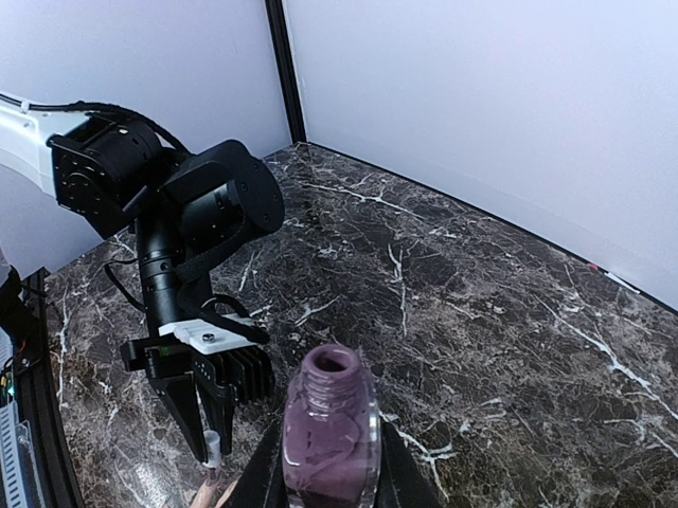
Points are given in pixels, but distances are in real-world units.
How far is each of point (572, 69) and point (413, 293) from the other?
0.380 meters

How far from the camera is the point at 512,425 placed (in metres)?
0.305

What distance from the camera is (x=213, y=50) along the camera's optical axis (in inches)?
27.95

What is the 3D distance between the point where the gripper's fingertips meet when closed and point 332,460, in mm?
21

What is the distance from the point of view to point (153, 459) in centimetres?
32.0

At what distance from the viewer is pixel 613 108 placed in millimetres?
344

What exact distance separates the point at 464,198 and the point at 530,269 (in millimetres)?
215

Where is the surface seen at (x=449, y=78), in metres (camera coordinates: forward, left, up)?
(0.529, -0.199, 0.291)

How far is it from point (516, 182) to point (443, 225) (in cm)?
14.4

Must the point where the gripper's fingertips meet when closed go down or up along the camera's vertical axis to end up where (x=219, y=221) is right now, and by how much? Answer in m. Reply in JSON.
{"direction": "up", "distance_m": 0.074}

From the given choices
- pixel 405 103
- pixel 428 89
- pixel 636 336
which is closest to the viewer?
pixel 636 336

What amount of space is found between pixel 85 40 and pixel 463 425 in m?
0.881

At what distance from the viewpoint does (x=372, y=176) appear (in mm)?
720

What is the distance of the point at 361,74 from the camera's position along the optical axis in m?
0.675

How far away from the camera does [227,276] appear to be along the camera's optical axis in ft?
1.764

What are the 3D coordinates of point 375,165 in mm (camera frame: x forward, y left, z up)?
(754, -99, 190)

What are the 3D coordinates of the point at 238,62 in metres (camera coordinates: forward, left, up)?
(0.766, 0.215, 0.458)

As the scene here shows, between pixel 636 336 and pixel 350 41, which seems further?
pixel 350 41

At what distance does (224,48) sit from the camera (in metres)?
0.724

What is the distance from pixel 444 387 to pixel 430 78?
49.1 cm

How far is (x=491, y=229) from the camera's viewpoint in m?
0.542

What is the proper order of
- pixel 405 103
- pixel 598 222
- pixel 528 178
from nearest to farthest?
pixel 598 222 → pixel 528 178 → pixel 405 103

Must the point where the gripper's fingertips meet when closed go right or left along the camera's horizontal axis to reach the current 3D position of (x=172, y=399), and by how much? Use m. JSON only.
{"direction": "left", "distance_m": 0.108}

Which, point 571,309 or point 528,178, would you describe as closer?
point 571,309

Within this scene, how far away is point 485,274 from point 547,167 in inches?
7.72

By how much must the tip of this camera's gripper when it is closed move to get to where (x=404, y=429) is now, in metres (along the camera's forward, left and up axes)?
(0.233, -0.074, -0.120)

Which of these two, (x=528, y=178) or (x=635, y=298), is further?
(x=528, y=178)
